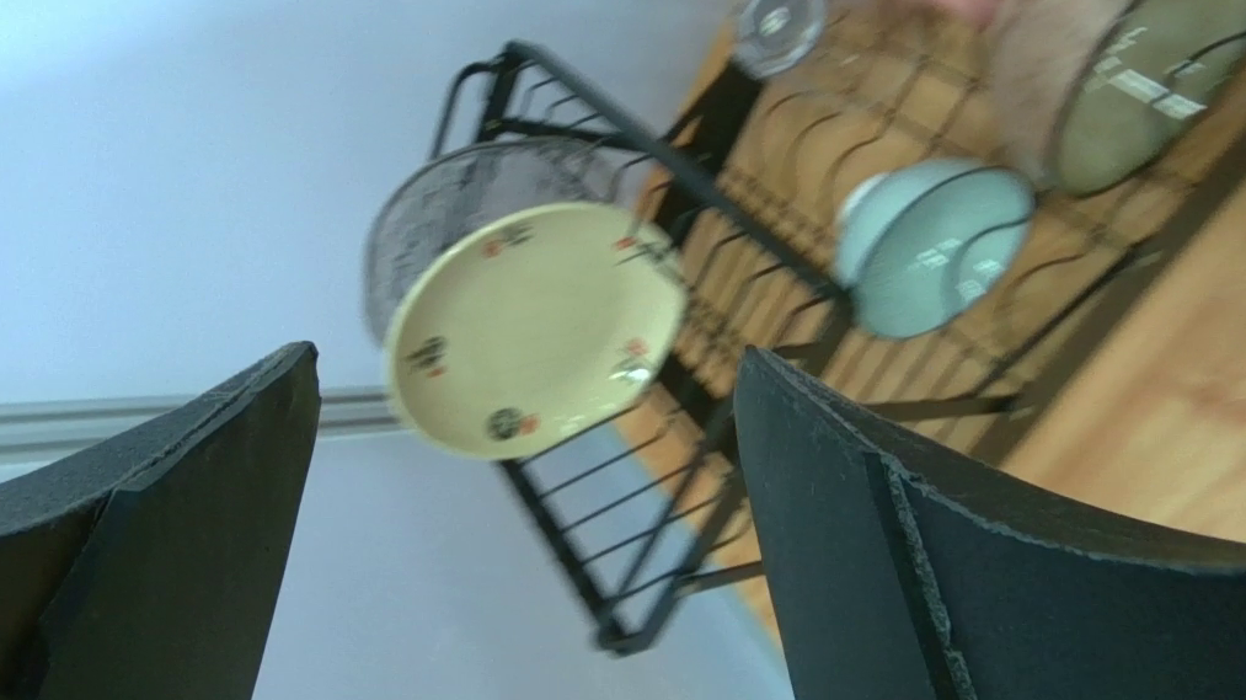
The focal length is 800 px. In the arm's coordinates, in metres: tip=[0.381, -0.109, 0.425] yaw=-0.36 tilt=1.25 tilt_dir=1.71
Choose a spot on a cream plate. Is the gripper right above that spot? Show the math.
Cream plate: at (534, 326)
Going straight down, the gripper lands at: (1239, 365)
Offset right in the image ~ -0.203 m
Offset up in the image ~ 0.018 m
Image right, in the arm's axes = (cos(yaw), sin(yaw)) = (cos(-0.36), sin(-0.36)) = (0.936, -0.352)
Image up, in the arm's axes = (-sin(yaw), cos(yaw)) = (0.352, 0.936)
Move = offset right * image right + offset up * image up = -0.203 * (0.936, -0.352) + 0.018 * (0.352, 0.936) = (-0.184, 0.088) m
Target = tip + move = (0.381, -0.109) + (-0.184, 0.088) = (0.197, -0.021) m
Length of the move = sqrt((-0.184)**2 + 0.088**2) = 0.204 m
Lined up (within 0.02 m)? 0.204 >= 0.02, so no
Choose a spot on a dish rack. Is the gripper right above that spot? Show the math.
Dish rack: at (916, 379)
Going straight down, the gripper lands at: (1239, 365)
Offset right in the image ~ -0.162 m
Offset up in the image ~ -0.011 m
Image right, in the arm's axes = (cos(yaw), sin(yaw)) = (cos(-0.36), sin(-0.36)) = (0.936, -0.352)
Image up, in the arm's axes = (-sin(yaw), cos(yaw)) = (0.352, 0.936)
Move = offset right * image right + offset up * image up = -0.162 * (0.936, -0.352) + (-0.011) * (0.352, 0.936) = (-0.156, 0.047) m
Target = tip + move = (0.381, -0.109) + (-0.156, 0.047) = (0.225, -0.062) m
Length of the move = sqrt((-0.156)**2 + 0.047**2) = 0.163 m
Lined up (within 0.02 m)? 0.163 >= 0.02, so no
